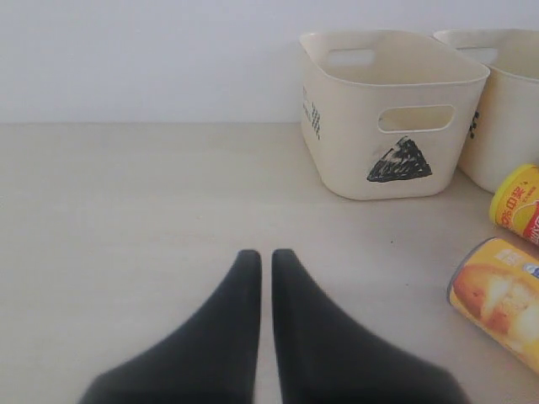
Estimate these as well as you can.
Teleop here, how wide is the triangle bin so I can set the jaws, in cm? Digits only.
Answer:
22.4
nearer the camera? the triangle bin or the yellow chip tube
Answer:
yellow chip tube
